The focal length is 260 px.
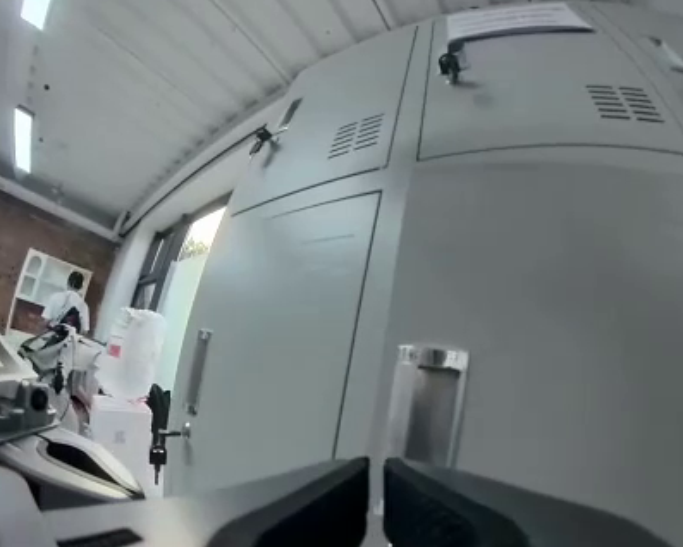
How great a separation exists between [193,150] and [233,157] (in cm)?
69.9

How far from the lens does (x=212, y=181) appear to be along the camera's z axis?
2.26m

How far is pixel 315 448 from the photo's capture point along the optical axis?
168 millimetres

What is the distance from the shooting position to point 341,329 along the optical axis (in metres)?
0.20

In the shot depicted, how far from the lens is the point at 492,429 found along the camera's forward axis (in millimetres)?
113

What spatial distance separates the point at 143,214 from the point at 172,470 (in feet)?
12.59

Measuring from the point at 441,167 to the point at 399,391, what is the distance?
0.627 feet

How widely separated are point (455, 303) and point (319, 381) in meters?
0.12

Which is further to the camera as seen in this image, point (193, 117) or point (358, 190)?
point (193, 117)

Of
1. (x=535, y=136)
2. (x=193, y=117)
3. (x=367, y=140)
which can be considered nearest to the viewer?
(x=535, y=136)

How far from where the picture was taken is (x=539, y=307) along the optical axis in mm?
129

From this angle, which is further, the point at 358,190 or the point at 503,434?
the point at 358,190

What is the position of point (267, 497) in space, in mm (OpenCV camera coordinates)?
(-24, 64, 57)

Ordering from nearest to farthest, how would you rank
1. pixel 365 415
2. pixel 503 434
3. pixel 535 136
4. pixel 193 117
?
pixel 503 434 → pixel 365 415 → pixel 535 136 → pixel 193 117

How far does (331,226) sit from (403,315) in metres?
0.12

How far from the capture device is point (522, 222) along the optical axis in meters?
0.16

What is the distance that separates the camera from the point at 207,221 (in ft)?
8.30

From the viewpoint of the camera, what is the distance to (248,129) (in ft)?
6.00

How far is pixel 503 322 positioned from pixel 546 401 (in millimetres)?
53

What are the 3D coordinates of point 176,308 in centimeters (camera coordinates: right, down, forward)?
(-148.2, 26.2, 215.5)

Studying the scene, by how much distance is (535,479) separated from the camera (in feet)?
0.28

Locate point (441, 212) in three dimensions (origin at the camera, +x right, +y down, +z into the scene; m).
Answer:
(0.077, -0.050, 0.198)

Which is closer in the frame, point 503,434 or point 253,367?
point 503,434
